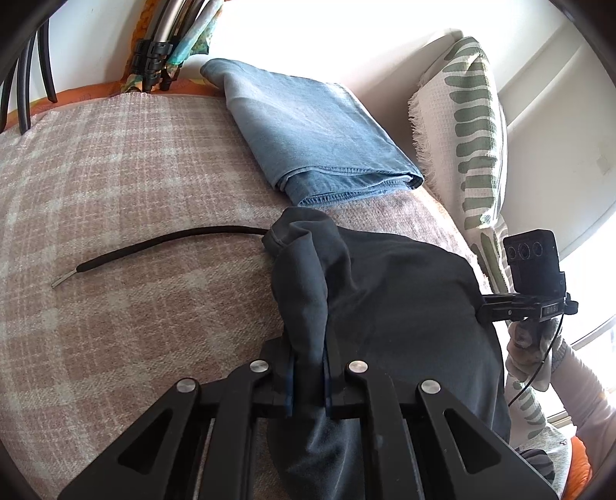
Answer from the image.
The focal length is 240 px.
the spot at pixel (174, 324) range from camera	4.2 in
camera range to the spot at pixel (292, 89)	11.1 in
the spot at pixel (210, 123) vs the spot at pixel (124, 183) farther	The spot at pixel (210, 123)
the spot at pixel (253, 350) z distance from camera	4.8 in
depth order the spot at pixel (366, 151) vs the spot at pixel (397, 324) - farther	The spot at pixel (366, 151)
